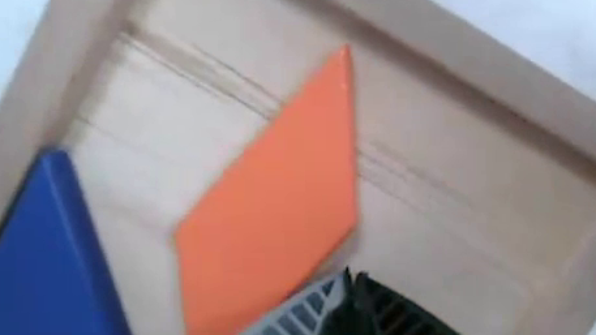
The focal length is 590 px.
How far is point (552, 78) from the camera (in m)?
0.11
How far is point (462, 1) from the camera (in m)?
0.12
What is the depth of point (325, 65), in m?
0.12
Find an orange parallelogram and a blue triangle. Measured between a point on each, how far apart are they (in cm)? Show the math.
Orange parallelogram: at (274, 218), depth ≈ 12.1 cm
Blue triangle: at (39, 310), depth ≈ 11.9 cm
Gap across the image ≈ 5.0 cm
Depth gap = 12.1 - 11.9 = 0.2 cm
Straight-line distance = √(gap across the image² + depth gap²) = √(5.0² + 0.2²) = 5.0 cm
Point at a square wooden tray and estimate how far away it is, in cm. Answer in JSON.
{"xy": [581, 153], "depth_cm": 11.6}
